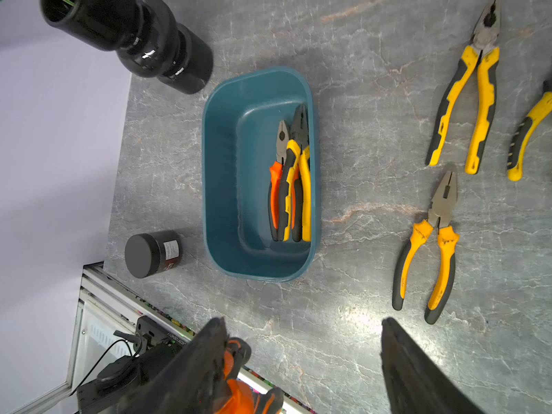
* **the black jar seen at (153, 255) ↔ the table seen at (361, 222) distance:** 33.2 centimetres
* **the spot at (36, 348) distance from the spot at (314, 128):** 73.9 centimetres
* **the spot at (46, 348) ↔ the spot at (414, 366) distance:** 79.6 centimetres
* **distance from camera to the table seen at (361, 222):** 29.9 centimetres
* **real distance the spot at (200, 335) to the spot at (141, 116):** 52.1 centimetres
* **nearest pick (the black jar seen at (153, 255), the spot at (414, 366)):** the spot at (414, 366)
